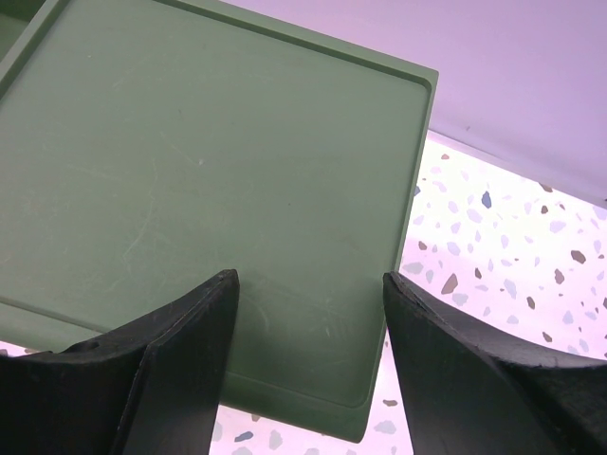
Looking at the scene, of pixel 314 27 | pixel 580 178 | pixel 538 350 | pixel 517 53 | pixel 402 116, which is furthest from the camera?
pixel 580 178

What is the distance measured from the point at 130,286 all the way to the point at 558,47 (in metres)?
0.398

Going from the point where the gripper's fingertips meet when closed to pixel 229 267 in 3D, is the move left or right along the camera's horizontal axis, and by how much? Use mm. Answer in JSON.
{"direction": "left", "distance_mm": 32}

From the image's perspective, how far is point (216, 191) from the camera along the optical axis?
0.164 metres

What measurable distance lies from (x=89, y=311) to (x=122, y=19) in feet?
0.476

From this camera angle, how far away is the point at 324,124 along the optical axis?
181 mm

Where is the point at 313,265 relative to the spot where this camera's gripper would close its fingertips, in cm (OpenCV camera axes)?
(0.2, -0.4, 0.9)

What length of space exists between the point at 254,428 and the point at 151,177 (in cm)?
26.4

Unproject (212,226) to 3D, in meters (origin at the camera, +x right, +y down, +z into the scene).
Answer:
(-0.042, -0.003, 0.159)

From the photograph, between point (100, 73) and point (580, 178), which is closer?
point (100, 73)

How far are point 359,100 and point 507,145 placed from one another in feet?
1.170

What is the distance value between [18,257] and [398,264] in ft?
0.510

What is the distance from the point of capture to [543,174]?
467 millimetres

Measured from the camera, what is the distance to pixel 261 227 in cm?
16.1

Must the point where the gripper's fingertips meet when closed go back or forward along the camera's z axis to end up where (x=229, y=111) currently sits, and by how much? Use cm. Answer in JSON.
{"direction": "forward", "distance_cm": 2.8}

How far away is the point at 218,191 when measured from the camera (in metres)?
0.165

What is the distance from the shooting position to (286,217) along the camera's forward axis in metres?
0.164

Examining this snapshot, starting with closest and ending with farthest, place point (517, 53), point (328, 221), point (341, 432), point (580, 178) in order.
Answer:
point (341, 432) < point (328, 221) < point (517, 53) < point (580, 178)

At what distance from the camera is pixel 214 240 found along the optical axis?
15.8 cm

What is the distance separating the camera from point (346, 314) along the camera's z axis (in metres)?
0.154

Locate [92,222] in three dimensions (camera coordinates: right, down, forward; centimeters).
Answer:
(-9.1, -0.5, 15.4)

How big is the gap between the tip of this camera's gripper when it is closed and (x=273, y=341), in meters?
0.028

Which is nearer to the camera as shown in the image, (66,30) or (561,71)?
(66,30)

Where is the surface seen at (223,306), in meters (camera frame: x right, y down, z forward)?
(-0.029, 0.025, 0.125)

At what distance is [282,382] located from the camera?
142mm

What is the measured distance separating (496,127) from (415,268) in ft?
0.675
